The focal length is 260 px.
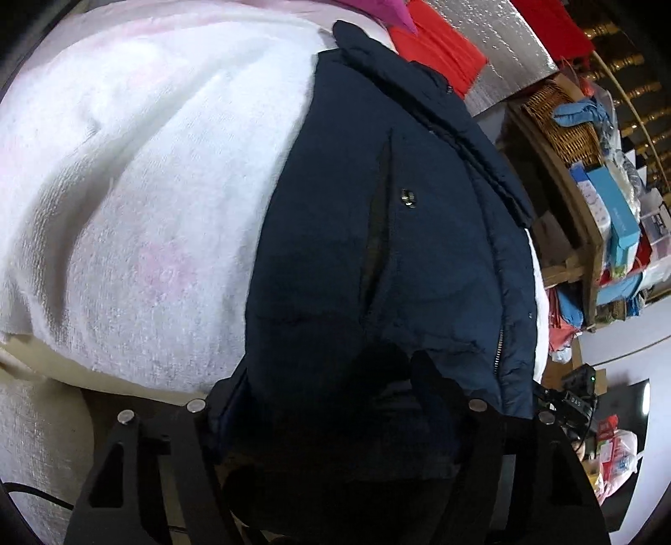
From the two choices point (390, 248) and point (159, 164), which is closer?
point (159, 164)

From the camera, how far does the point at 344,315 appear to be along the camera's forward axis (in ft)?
0.401

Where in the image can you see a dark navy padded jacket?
[420, 251]

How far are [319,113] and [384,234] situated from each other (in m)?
0.108

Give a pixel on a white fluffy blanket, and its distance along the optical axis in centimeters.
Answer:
(146, 188), 9.7 centimeters

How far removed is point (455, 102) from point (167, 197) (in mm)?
365

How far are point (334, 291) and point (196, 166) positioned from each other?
101 mm

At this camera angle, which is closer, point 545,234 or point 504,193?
point 504,193

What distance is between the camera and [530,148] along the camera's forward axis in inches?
32.75

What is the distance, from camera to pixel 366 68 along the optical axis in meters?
0.198

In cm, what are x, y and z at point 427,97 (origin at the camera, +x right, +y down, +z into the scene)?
(10.7, -22.3, 22.8)

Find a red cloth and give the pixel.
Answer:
(440, 54)

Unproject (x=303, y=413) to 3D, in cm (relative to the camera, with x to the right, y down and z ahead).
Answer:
(-1.4, 5.3, 9.8)

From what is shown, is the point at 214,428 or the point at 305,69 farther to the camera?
the point at 305,69

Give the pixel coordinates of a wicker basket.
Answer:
(572, 145)

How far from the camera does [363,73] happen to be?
0.203 m

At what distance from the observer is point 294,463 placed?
0.086 meters

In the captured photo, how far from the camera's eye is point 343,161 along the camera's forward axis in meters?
0.154

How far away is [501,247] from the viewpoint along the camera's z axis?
0.262 meters

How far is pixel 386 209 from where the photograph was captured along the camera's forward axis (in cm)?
16.0

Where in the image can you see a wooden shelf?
(595,246)

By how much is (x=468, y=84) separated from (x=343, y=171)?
952mm
